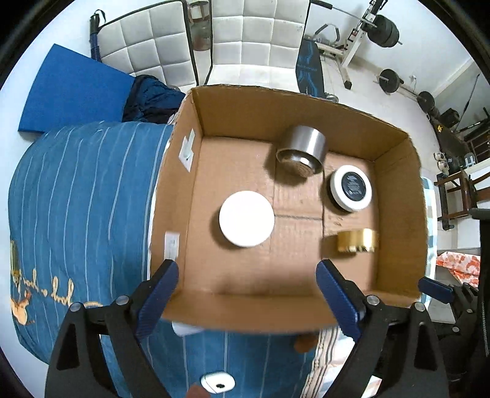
**Question:** If I push the gold tin seen at x=356, y=241 from its left side, will it move away from the centre or toward the centre of the photo?
**Answer:** away from the centre

**Question:** Right or left: which direction should I push the gold tin seen at x=356, y=241 to widen its gap from the photo's centre line?
**Answer:** right

**Question:** If you pan a magnifier upward starting at the photo's bottom edge, which of the white jar or the silver metal cup does it pass over first?
**Answer:** the white jar

